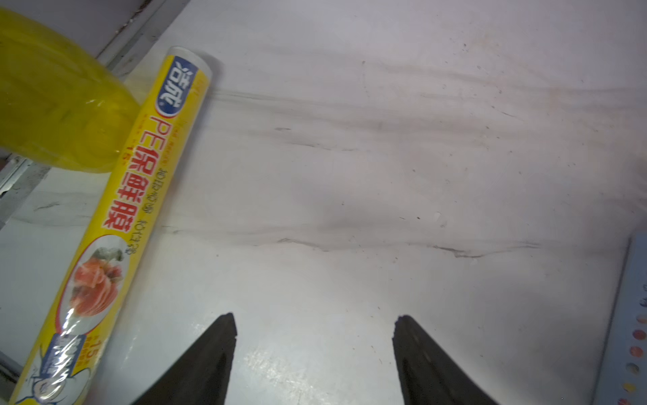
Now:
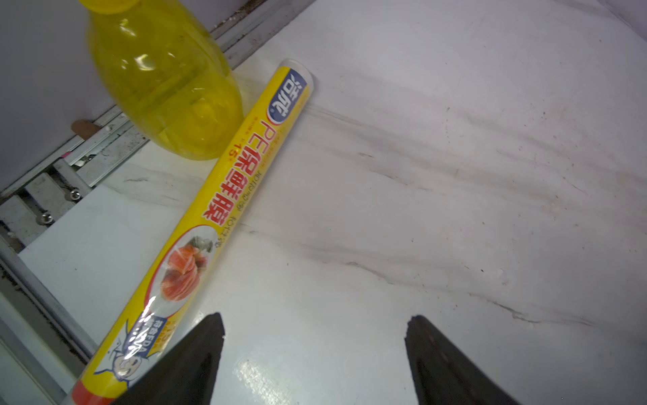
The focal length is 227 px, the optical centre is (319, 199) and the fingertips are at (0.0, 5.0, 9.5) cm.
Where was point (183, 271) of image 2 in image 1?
[92, 285]
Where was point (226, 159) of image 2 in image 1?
[121, 163]
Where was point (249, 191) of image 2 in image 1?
[155, 191]
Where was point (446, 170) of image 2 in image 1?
[369, 126]
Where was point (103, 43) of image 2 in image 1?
out of view
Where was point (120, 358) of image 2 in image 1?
[40, 383]
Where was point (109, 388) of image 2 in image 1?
out of view
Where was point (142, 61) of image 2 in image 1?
out of view
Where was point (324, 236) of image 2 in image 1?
[250, 219]
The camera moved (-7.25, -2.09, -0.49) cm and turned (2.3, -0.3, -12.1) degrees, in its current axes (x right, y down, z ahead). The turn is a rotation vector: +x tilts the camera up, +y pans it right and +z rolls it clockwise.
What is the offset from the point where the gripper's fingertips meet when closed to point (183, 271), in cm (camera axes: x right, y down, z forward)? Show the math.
Match in image 1: (92, 285)
Lens distortion: small
Corrected for the turn = (92, 285) rotated by (-2.3, 0.3, 12.1) degrees = (78, 245)
Shift in x = 78 - 183 = -105 px
Pixels from centre = 78 - 319 = -241 px
Depth = (focal length · move right - pixels from centre · move ahead) / shift = (227 · (-7.25) - (-241) · (-0.49)) / (-105) = (-1645.75 - 118.09) / (-105) = -1763.84 / (-105) = 16.8 cm
Right of the camera ≈ -10.0 cm
Down from the camera ≈ 5.0 cm
Offset = (right, down, depth) - fingertips = (-10.0, 5.0, 16.8) - (0.0, 5.0, 9.5) = (-10.0, 0.0, 7.3) cm
Would closing now pinch that exact spot? no
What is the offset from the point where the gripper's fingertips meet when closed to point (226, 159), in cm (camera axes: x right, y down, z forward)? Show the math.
Match in image 1: (121, 163)
Lens distortion: small
Corrected for the turn = (121, 163) rotated by (-2.3, 0.3, 12.1) degrees = (136, 132)
Shift in x = 136 - 226 = -90 px
Pixels from centre = 136 - 319 = -183 px
Depth = (focal length · move right - pixels from centre · move ahead) / shift = (227 · (-7.25) - (-183) · (-0.49)) / (-90) = (-1645.75 - 89.67) / (-90) = -1735.42 / (-90) = 19.3 cm
Right of the camera ≈ -7.9 cm
Down from the camera ≈ -3.2 cm
Offset = (right, down, depth) - fingertips = (-7.9, -3.2, 19.3) - (0.0, 5.0, 9.5) = (-7.9, -8.2, 9.8) cm
Would closing now pinch that exact spot? no
